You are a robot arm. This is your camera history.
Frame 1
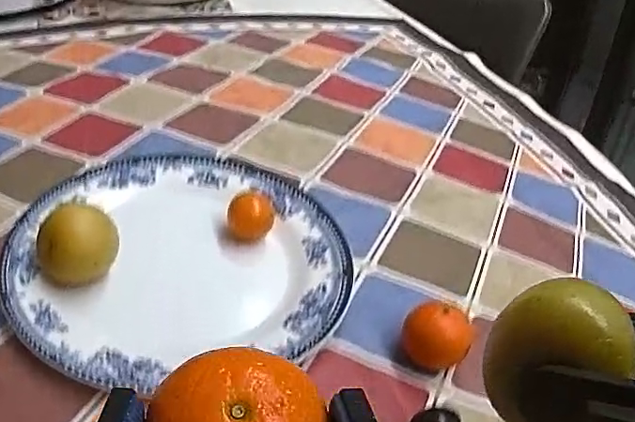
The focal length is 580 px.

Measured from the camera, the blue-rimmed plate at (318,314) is 32.1 centimetres away.
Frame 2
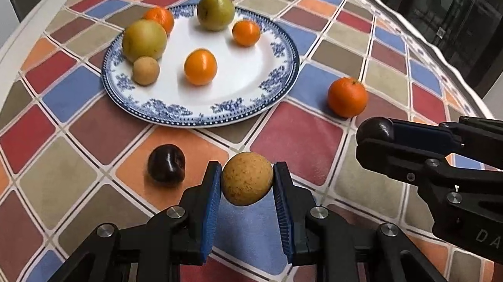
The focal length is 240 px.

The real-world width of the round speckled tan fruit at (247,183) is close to 2.5 centimetres.
